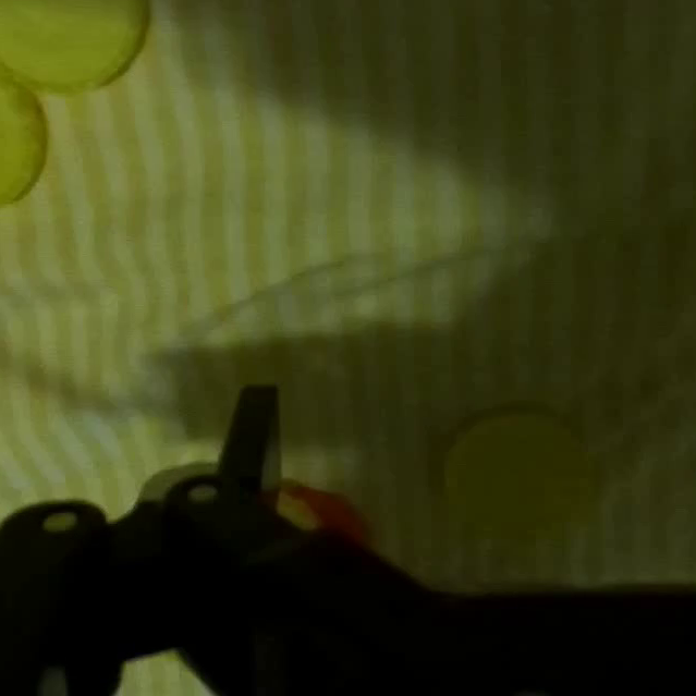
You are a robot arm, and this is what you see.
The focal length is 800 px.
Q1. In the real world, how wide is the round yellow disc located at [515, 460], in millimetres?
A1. 31

